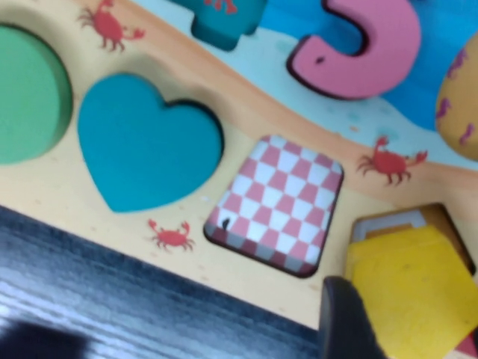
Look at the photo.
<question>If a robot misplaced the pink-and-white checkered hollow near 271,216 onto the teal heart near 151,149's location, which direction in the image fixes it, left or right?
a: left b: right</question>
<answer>b: right</answer>
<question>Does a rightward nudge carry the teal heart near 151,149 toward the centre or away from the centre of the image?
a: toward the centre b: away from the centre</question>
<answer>a: toward the centre</answer>
